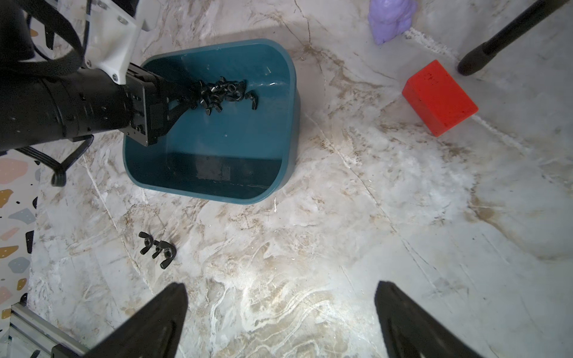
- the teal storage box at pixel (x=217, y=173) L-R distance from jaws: left by 9.7 cm
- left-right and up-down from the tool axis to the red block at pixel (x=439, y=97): right by 14.0 cm / up by 6.7 cm
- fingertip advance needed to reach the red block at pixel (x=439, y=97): 13.0 cm
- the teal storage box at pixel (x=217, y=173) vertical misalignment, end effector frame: down by 3.8 cm
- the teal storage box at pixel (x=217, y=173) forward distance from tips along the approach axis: 20.2 cm
